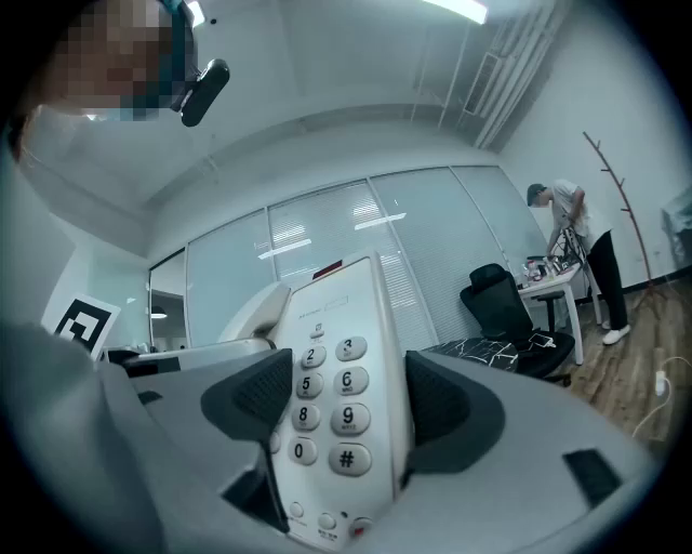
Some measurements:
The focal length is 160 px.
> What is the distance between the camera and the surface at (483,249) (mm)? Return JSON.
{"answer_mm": 1295}
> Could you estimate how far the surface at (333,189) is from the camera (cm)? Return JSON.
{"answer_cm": 152.4}
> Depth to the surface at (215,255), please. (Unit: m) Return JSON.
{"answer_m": 1.379}
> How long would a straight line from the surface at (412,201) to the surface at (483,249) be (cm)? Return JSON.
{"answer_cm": 84.7}
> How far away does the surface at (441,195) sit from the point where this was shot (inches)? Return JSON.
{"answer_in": 57.6}
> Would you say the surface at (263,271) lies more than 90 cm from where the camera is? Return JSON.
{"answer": true}
